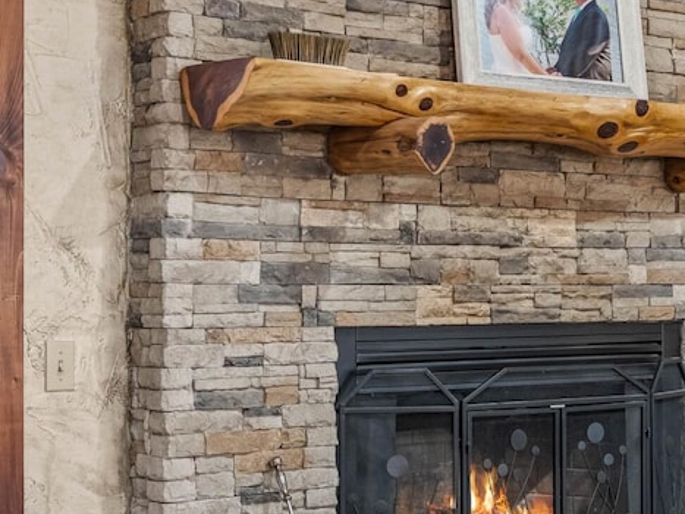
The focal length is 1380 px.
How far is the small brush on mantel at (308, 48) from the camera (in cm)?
340.4
